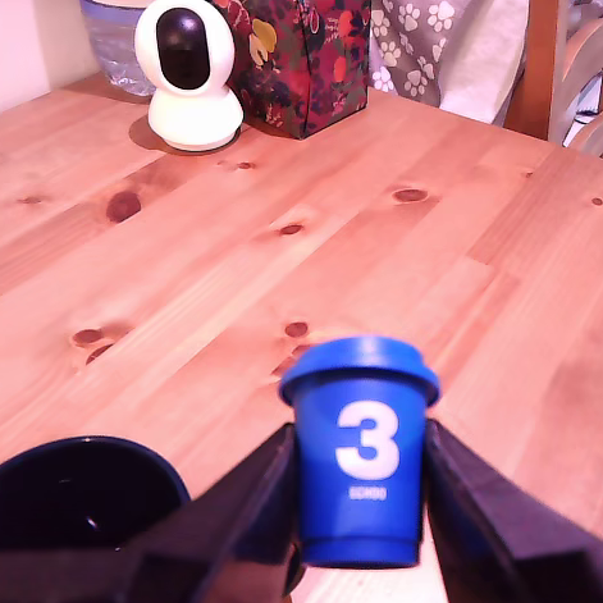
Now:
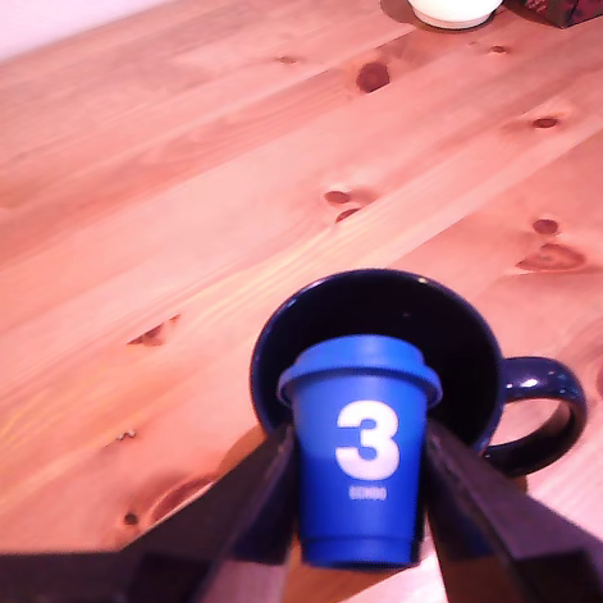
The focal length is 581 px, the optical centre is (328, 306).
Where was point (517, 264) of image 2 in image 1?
[273, 372]
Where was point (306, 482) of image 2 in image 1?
on the gripper
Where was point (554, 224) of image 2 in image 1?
[304, 325]
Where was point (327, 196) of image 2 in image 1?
[76, 337]
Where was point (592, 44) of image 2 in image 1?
[326, 151]
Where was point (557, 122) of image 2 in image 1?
[301, 227]
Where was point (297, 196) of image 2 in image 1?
[43, 343]
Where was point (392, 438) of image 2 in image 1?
moved
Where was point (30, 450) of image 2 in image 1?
out of view
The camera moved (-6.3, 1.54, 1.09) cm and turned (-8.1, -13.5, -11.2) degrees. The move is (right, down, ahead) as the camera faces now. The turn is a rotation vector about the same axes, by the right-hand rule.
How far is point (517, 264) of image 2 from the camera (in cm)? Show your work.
Same point in image 1: (273, 372)
Lens distortion: small
Corrected for the turn = (273, 372) rotated by (8.1, 13.5, 11.2) degrees = (406, 291)
Disparity in x = 406 - 517 = -111 px
Pixels from centre = 406 - 328 = 78 px
Depth = (focal length * move right - pixels from centre * move ahead) / disparity = (581 * (-6.3) - 78 * 1.09) / (-111) = (-3660.3 - 85.02) / (-111) = -3745.32 / (-111) = 33.7 cm
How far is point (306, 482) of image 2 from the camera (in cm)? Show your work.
Same point in image 1: it moves with the camera, so can't triangulate
Depth by eye ≈ 11.4 cm
